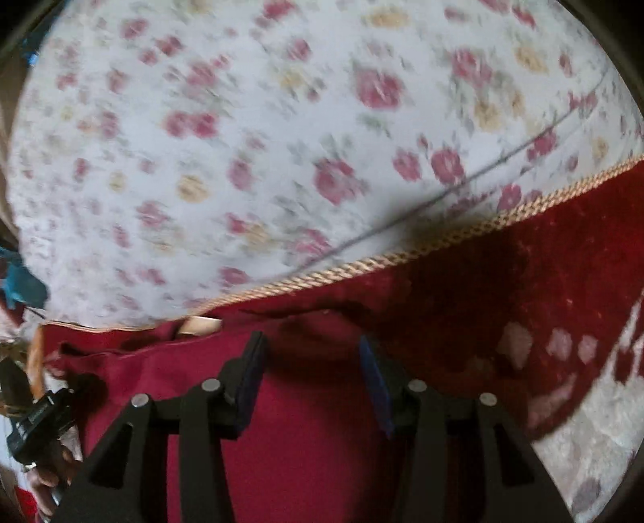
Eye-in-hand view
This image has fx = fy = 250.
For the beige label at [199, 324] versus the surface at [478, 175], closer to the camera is the surface at [478, 175].
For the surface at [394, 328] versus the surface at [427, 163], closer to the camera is the surface at [427, 163].
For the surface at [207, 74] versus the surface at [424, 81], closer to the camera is the surface at [424, 81].
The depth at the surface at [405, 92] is 10 cm.
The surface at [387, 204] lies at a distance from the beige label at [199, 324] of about 18 cm.
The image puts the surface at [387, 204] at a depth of 14 cm.
